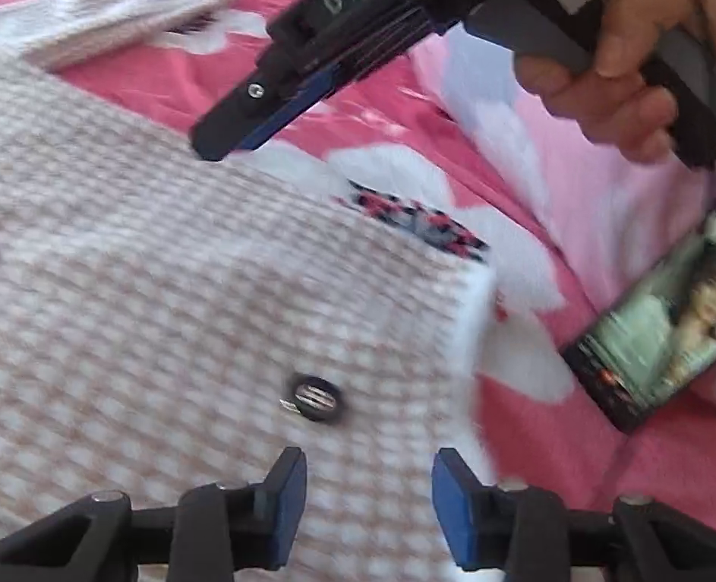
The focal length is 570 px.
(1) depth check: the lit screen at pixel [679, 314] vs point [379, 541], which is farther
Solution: The lit screen at pixel [679, 314]
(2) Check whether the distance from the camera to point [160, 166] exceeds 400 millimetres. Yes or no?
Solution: No
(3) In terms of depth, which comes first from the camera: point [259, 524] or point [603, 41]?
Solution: Point [259, 524]
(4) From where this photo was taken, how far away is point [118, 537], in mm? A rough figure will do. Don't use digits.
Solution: Eighty millimetres
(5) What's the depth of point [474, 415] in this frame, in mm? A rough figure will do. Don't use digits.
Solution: Two hundred seventy-four millimetres
